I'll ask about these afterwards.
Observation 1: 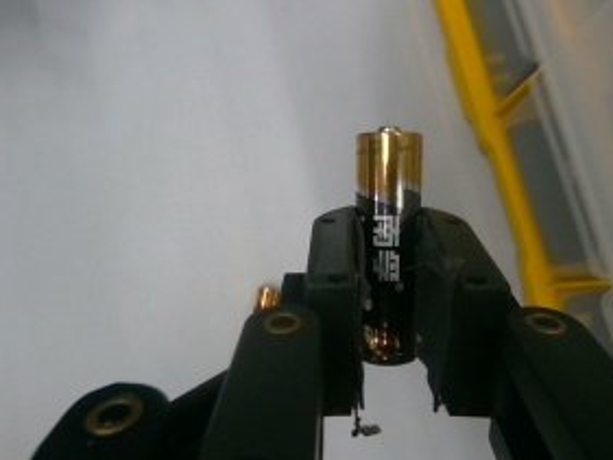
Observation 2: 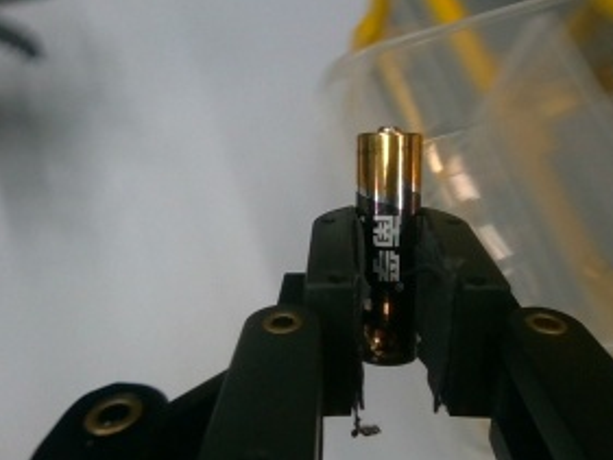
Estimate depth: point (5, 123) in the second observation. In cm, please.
~45.8 centimetres
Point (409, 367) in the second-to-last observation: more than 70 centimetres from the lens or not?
no
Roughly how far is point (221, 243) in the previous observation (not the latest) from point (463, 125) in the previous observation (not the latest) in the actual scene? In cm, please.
~19.4 centimetres
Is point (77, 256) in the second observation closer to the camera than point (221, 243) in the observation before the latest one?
no
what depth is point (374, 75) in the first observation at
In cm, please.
~34.6 centimetres
